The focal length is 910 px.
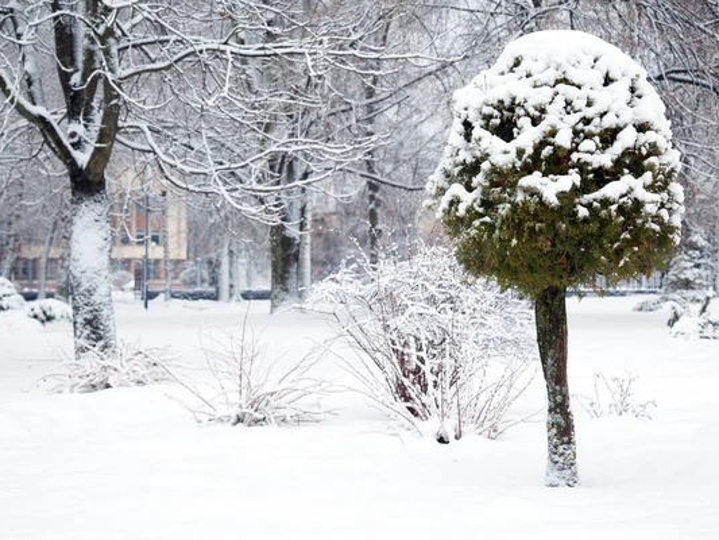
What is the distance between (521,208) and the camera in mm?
4455

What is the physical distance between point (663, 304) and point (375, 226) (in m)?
10.5

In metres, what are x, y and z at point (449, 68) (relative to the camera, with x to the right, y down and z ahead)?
(1.62, -3.60, 16.25)

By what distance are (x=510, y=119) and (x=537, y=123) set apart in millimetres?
160

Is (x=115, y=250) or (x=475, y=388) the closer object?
(x=475, y=388)

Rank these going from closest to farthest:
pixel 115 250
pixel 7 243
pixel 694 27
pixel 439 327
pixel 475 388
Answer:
pixel 439 327
pixel 475 388
pixel 694 27
pixel 7 243
pixel 115 250

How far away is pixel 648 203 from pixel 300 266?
2476 cm

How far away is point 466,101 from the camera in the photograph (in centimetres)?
481

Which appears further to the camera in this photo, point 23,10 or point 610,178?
point 23,10

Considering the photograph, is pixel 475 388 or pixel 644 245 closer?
pixel 644 245

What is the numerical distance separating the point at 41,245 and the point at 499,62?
47.3 m

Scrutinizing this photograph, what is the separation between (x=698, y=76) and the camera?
14581 millimetres

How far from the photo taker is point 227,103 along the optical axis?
12.6 m

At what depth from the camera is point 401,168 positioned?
24909mm

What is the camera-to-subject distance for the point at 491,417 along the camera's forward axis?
21.1ft

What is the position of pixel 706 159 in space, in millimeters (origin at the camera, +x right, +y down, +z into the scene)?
(5424, -1720, 14175)

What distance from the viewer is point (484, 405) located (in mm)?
6380

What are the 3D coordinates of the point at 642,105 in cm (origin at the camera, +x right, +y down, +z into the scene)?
(144, -83, 460)

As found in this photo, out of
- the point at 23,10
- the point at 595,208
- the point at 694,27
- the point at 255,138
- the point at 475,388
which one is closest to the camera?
the point at 595,208

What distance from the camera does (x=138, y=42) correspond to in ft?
34.9

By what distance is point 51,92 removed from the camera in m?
21.6

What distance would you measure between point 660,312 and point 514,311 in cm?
1942

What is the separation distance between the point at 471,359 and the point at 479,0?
1098 cm
